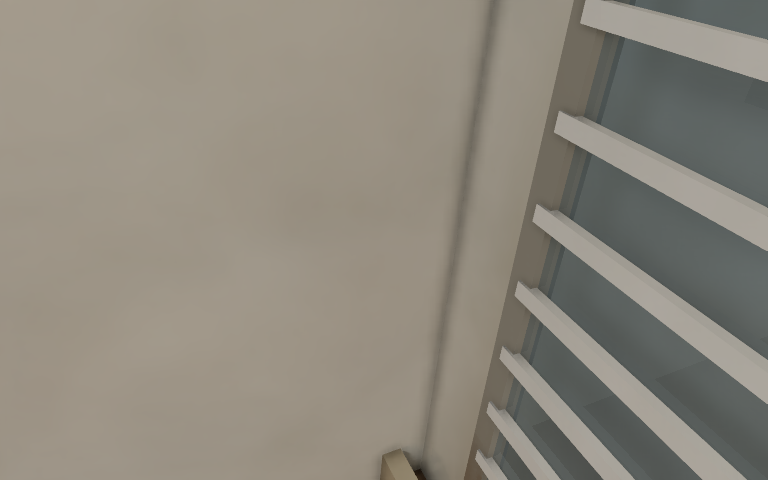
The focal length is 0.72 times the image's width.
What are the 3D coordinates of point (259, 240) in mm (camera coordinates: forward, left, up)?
(904, 203, -1)

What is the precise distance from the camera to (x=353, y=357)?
1.146 meters

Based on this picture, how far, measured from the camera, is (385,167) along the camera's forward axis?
0.936 m

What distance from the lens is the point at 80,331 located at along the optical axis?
33.54 inches

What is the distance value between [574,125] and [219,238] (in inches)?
21.90

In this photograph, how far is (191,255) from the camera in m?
0.866

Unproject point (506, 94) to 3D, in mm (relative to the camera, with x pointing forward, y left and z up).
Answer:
(876, -193, 230)

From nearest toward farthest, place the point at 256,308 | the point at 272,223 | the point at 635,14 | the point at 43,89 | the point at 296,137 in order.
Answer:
the point at 635,14 → the point at 43,89 → the point at 296,137 → the point at 272,223 → the point at 256,308

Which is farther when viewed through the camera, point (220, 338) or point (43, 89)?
point (220, 338)

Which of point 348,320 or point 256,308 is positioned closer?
point 256,308

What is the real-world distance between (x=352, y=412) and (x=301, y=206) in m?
0.555

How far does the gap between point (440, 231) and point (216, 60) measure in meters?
0.519

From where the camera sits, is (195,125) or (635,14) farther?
(195,125)

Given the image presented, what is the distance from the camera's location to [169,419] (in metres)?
1.020

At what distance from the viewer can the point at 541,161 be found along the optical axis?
0.635 meters

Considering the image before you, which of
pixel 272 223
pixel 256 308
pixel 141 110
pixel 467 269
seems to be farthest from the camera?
pixel 467 269

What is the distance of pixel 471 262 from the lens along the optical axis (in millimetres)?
1061

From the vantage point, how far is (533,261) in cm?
68.0

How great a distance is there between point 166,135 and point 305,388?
1.966 ft

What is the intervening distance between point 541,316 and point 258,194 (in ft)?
1.503

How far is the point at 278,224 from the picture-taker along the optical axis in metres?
0.904

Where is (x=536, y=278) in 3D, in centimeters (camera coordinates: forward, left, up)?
(69.0, -19.0, -4.8)

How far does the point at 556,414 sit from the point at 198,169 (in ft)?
1.924
